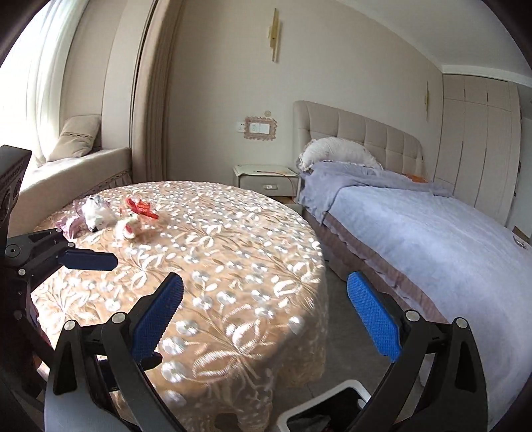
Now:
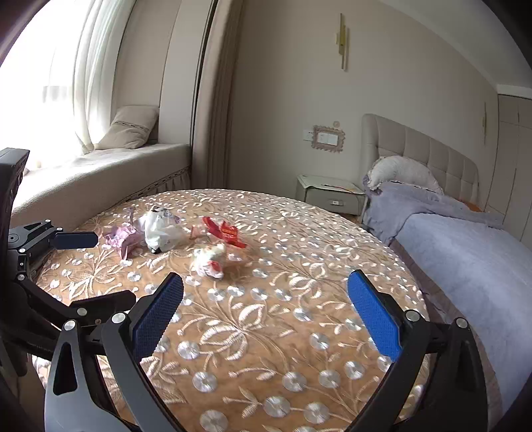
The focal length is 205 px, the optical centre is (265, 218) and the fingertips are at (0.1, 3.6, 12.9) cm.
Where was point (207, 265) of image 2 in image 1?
[123, 228]
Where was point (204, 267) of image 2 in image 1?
[122, 231]
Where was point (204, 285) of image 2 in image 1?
[124, 246]
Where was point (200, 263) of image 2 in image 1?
[120, 229]
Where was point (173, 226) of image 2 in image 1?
[105, 209]
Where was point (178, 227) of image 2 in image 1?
[109, 209]
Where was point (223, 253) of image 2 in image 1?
[136, 220]
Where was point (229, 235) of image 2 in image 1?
[143, 209]
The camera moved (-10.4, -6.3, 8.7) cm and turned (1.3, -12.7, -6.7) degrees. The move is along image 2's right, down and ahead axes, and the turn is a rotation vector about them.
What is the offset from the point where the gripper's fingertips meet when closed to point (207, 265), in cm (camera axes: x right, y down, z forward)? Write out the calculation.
Match in image 1: (123, 228)
Lens distortion: too large to triangulate
Depth ≈ 26.2 cm
Right of the camera ≈ -7.7 cm
Down from the camera ≈ 6.2 cm
Offset = (right, down, depth) − fingertips = (-7.7, 6.2, 26.2) − (0.1, 3.6, 12.9) = (-7.8, 2.6, 13.3) cm
Between the fingers? no
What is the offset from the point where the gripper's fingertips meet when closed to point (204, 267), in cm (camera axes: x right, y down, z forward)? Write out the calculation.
Match in image 1: (122, 231)
Lens distortion: too large to triangulate
Depth ≈ 26.7 cm
Right of the camera ≈ -8.3 cm
Down from the camera ≈ 6.7 cm
Offset = (right, down, depth) − fingertips = (-8.3, 6.7, 26.7) − (0.1, 3.6, 12.9) = (-8.4, 3.1, 13.8) cm
Between the fingers? no
